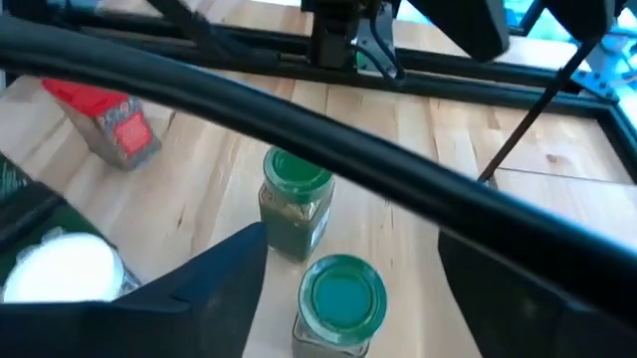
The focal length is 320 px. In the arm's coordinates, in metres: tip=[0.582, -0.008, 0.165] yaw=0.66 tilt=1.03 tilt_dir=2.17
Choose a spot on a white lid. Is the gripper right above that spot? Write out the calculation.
White lid: pixel (59, 273)
Where the gripper would land: (332, 295)
Gap right in the picture ~ -0.130 m
Gap up in the picture ~ 0.005 m
Picture right, in the arm's axes = (cos(yaw), sin(yaw)) = (cos(0.66), sin(0.66)) = (0.790, 0.613)
Picture up, in the arm's axes = (-sin(yaw), cos(yaw)) = (-0.613, 0.790)
Move = gap right * picture right + gap up * picture up = -0.130 * (0.790, 0.613) + 0.005 * (-0.613, 0.790) = (-0.106, -0.076) m
New position = tip + move = (0.582, -0.008) + (-0.106, -0.076) = (0.476, -0.084) m
Length of the move = sqrt((-0.106)**2 + (-0.076)**2) = 0.130 m
Lined up (within 0.02 m)? 0.130 >= 0.02, so no
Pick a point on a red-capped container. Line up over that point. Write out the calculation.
Red-capped container: pixel (104, 125)
Where the gripper would land: (332, 295)
Gap right in the picture ~ -0.184 m
Gap up in the picture ~ 0.145 m
Picture right, in the arm's axes = (cos(yaw), sin(yaw)) = (cos(0.66), sin(0.66)) = (0.790, 0.613)
Picture up, in the arm's axes = (-sin(yaw), cos(yaw)) = (-0.613, 0.790)
Move = gap right * picture right + gap up * picture up = -0.184 * (0.790, 0.613) + 0.145 * (-0.613, 0.790) = (-0.234, 0.002) m
New position = tip + move = (0.582, -0.008) + (-0.234, 0.002) = (0.348, -0.006) m
Length of the move = sqrt((-0.234)**2 + 0.002**2) = 0.234 m
Lined up before the move (within 0.02 m)? 0.234 >= 0.02, so no
